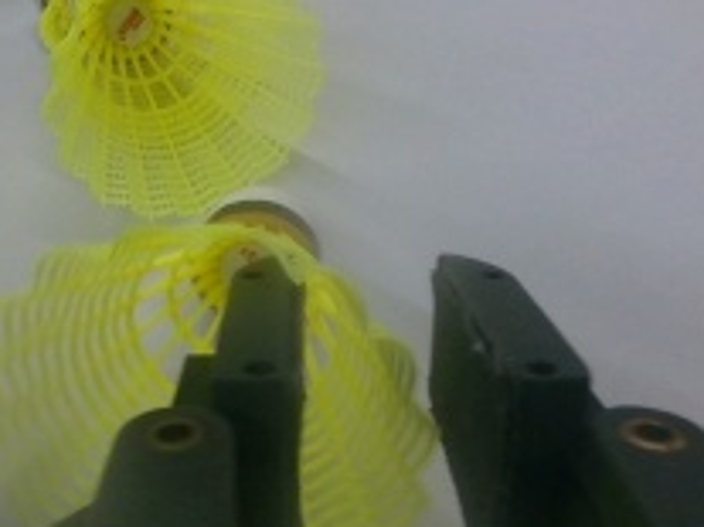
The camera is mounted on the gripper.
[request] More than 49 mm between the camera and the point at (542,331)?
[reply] Yes
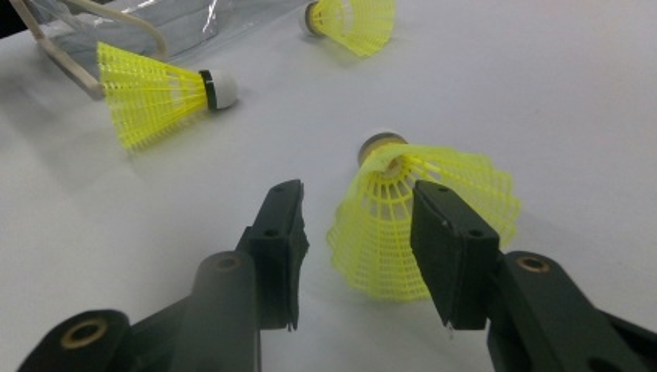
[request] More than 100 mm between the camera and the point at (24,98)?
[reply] Yes
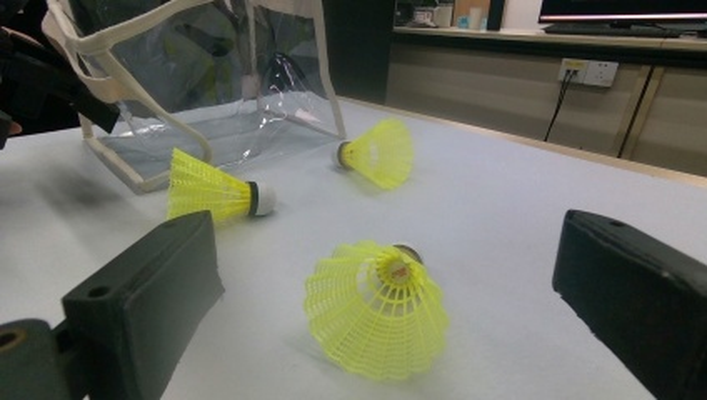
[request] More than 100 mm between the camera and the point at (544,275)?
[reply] Yes
